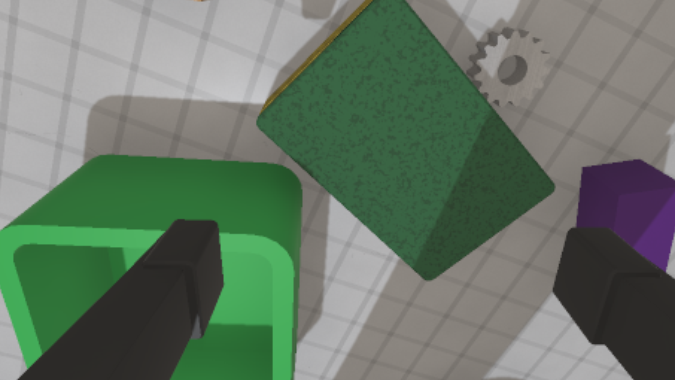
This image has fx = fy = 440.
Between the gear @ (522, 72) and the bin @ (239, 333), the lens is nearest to the gear.
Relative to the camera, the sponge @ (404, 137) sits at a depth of 17.3 centimeters.
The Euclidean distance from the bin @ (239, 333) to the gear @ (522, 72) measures 19.8 centimeters.
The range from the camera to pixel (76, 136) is 19.9 centimeters.
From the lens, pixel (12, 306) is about 16.2 centimeters away.
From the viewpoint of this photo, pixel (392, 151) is 17.5 centimeters away.
